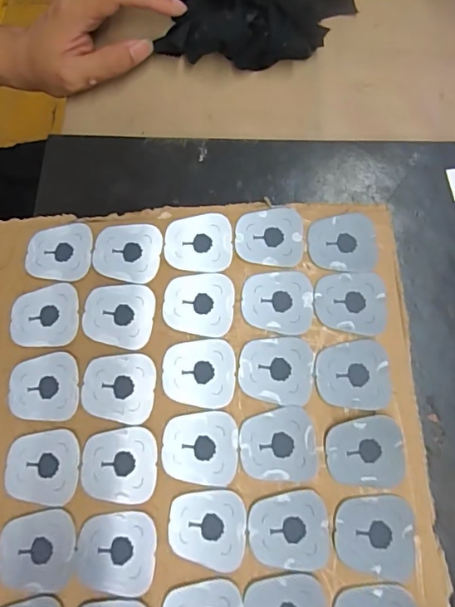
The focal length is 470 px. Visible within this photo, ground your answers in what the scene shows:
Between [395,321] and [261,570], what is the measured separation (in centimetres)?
13.7

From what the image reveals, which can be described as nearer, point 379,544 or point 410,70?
point 379,544

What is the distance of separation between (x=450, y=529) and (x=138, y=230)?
0.221 meters

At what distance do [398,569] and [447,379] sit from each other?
9.1 centimetres

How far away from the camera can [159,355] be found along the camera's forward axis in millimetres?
271

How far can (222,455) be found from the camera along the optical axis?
0.270m

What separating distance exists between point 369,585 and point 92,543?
135 mm

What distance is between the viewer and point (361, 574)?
26.7cm

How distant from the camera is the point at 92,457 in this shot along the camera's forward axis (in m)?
0.273

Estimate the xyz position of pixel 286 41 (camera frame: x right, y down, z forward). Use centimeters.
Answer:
(3.8, -17.3, 27.1)

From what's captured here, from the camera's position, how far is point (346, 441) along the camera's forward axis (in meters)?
0.266

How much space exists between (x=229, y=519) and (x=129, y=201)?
0.578 ft

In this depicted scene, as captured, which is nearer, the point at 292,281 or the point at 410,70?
the point at 292,281

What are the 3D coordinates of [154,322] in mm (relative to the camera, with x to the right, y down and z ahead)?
(-41, 5, 272)

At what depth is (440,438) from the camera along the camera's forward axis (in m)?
0.274

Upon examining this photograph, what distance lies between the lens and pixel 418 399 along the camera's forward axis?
10.75 inches

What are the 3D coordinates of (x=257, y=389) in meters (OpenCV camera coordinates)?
(0.016, 0.038, 0.269)

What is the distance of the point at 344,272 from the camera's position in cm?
26.7

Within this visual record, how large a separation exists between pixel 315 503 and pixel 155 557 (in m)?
0.083

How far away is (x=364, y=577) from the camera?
0.267m
